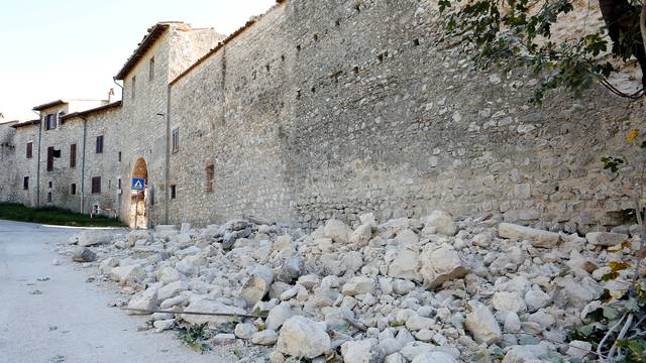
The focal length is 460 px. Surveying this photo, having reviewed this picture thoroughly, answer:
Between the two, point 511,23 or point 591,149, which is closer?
point 511,23

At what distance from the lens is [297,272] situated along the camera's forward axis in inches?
205

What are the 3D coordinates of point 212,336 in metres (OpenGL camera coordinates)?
(-1.00, -1.40, -4.16)

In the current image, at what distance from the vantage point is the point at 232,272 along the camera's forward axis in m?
6.12

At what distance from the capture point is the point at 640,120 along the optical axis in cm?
497

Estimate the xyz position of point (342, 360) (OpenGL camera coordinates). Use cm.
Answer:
(15, -134, -344)

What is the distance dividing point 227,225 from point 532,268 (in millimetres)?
5590

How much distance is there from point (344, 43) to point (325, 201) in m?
3.23

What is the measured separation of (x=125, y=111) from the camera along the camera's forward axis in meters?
23.6

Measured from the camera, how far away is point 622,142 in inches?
201

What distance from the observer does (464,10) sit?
462cm

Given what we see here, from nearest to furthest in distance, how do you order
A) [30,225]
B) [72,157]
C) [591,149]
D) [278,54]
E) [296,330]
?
1. [296,330]
2. [591,149]
3. [278,54]
4. [30,225]
5. [72,157]

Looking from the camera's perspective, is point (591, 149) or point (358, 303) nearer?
point (358, 303)

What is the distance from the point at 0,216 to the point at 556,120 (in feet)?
88.5

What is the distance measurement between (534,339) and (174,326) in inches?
127

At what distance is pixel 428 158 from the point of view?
23.9ft

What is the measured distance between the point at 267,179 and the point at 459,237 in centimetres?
668

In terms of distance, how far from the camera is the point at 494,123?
6.33 metres

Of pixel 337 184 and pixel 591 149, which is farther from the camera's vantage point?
pixel 337 184

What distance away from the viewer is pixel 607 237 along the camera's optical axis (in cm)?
491

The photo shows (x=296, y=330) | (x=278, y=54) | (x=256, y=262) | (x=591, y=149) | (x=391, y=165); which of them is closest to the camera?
(x=296, y=330)

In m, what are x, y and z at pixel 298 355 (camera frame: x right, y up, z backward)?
(-0.19, -1.31, -3.45)

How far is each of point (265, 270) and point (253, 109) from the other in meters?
7.79
